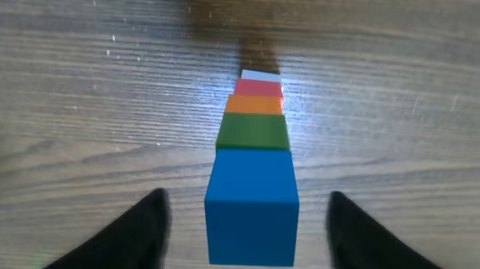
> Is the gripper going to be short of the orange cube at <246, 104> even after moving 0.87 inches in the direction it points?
Yes.
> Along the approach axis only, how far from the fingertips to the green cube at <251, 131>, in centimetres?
2.1 centimetres.
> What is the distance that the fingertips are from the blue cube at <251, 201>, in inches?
0.9 inches.
